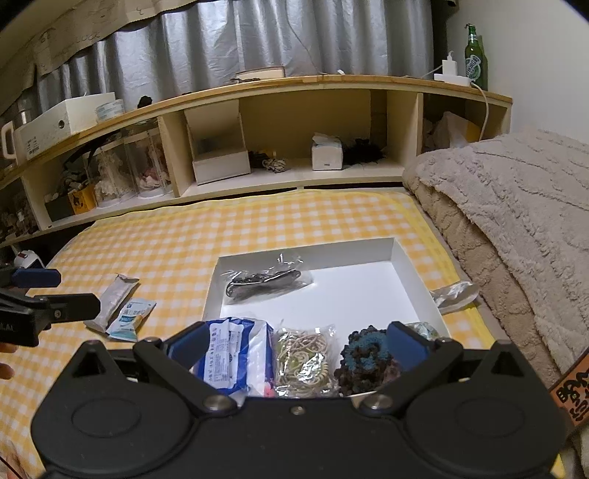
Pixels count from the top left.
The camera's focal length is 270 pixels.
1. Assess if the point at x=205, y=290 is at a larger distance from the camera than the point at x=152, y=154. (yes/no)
no
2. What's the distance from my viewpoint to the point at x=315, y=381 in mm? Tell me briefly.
The point at x=315, y=381 has a depth from the camera of 285 mm.
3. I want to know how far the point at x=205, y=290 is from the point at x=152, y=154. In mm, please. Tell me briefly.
The distance separating the point at x=205, y=290 and the point at x=152, y=154 is roughly 518 mm.
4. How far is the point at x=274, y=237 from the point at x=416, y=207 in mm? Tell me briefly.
Measured in 3D, the distance from the point at x=274, y=237 to the point at x=416, y=207 is 363 mm.
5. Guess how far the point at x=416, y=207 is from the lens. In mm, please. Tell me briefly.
The distance from the camera to the point at x=416, y=207 is 641 mm.
